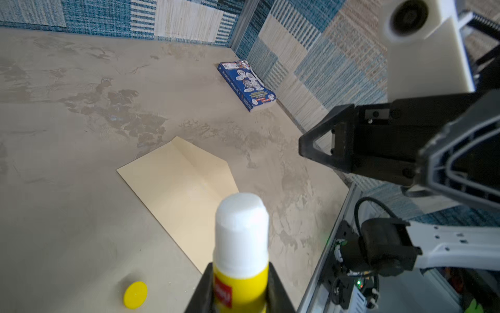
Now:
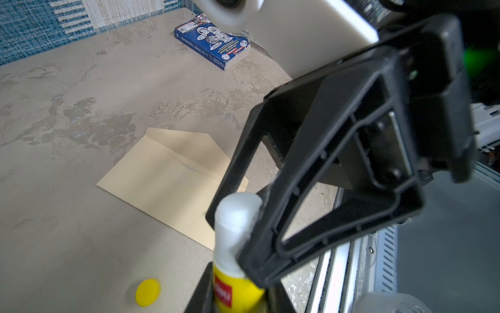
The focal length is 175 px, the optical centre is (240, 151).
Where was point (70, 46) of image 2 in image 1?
[129, 41]
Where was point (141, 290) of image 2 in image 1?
[132, 291]
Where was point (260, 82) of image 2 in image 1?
[276, 133]
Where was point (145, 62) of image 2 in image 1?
[188, 79]
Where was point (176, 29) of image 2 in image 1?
[221, 63]
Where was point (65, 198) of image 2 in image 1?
[84, 172]
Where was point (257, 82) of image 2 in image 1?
[274, 132]
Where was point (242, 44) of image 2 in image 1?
[270, 97]
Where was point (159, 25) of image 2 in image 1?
[206, 54]
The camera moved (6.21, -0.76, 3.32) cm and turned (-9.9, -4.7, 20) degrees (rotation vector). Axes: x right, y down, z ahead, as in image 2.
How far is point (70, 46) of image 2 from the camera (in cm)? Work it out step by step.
Same point in image 1: (129, 41)
Lens distortion: small, but non-square pixels can throw off triangulation
Depth ≈ 42.7 cm
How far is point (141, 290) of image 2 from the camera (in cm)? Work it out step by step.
Same point in image 1: (132, 291)
Lens distortion: small, but non-square pixels can throw off triangulation
Depth ≈ 20.9 cm
